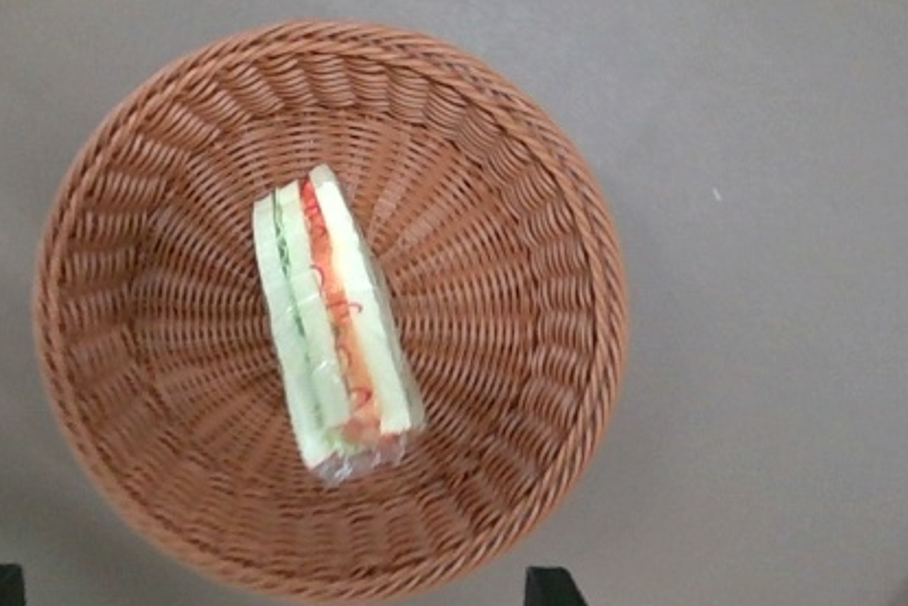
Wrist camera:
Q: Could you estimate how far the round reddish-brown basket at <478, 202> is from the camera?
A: Approximately 17.3 inches.
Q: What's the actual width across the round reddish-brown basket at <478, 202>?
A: Something like 11.4 inches.
